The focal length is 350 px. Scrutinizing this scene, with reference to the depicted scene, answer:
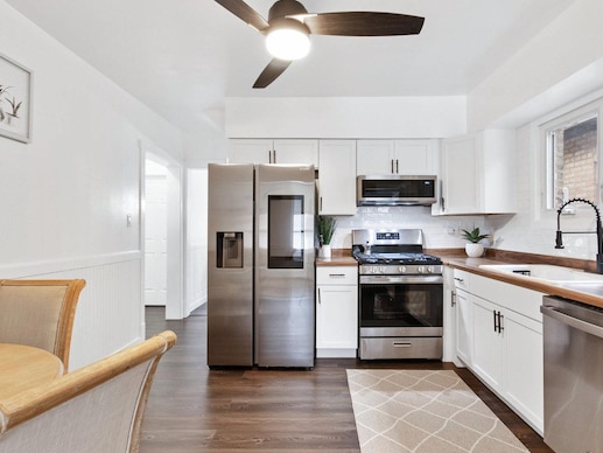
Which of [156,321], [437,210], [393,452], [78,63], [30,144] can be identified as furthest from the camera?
[156,321]

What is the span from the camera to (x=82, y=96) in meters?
2.77

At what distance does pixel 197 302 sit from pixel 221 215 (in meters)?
2.55

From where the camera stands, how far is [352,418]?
219cm

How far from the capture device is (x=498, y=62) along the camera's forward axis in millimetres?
2661

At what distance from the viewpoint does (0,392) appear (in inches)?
34.8

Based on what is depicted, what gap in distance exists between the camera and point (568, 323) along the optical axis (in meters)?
1.52

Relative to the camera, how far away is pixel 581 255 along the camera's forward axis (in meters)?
2.31

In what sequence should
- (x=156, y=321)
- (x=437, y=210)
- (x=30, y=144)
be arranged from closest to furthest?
(x=30, y=144), (x=437, y=210), (x=156, y=321)

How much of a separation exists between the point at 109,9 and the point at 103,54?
642 mm

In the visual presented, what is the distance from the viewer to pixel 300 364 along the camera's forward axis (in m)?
3.01

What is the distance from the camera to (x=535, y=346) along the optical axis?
185cm

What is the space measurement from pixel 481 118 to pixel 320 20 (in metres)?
2.16

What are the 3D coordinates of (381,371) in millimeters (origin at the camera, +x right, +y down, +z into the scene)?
(676, 1208, 2901)

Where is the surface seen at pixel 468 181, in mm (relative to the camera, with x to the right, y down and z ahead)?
(1599, -430, 3257)

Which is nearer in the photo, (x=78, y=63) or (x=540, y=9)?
(x=540, y=9)

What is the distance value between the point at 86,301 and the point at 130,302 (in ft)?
2.33

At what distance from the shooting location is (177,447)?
1.96 metres

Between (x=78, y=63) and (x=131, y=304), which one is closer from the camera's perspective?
(x=78, y=63)

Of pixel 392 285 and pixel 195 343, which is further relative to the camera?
pixel 195 343

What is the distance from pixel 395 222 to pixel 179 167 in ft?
9.35

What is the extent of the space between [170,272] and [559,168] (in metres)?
4.35

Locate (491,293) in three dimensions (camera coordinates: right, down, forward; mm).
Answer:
(1287, 452, 2307)
